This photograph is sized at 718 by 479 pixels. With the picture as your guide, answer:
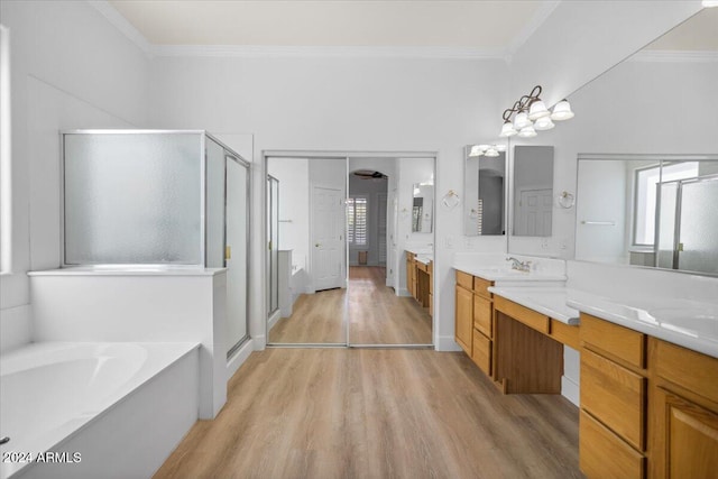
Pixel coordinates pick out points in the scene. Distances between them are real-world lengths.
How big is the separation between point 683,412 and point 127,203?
3.04 metres

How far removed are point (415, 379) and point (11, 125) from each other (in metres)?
3.20

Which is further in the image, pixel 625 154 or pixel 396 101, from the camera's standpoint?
pixel 396 101

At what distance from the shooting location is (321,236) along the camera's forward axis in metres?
5.43

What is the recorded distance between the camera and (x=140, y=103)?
323 cm

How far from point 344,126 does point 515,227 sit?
6.48 feet

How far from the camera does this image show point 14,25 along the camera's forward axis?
77.6 inches

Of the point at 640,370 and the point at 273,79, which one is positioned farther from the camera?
the point at 273,79

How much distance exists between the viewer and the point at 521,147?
3.13 m

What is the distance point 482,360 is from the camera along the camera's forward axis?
267 cm

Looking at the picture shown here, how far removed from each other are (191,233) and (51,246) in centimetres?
92

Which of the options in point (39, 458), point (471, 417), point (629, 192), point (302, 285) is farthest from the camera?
point (302, 285)

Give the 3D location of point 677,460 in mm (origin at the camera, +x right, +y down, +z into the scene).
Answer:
(994, 691, 1034)

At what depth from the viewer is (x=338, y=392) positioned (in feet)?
8.15

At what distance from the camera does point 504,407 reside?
2.29 meters

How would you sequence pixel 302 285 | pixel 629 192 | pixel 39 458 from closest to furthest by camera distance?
pixel 39 458 < pixel 629 192 < pixel 302 285

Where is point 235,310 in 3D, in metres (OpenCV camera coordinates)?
(-1.13, 0.64, 3.01)

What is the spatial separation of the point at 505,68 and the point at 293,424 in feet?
12.2

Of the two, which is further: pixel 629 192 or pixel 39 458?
pixel 629 192

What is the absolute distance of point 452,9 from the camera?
2.74 metres

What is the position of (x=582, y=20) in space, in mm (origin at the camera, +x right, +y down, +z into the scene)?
(1602, -1566, 2369)

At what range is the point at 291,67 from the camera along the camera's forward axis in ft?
11.0

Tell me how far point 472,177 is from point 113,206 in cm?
311
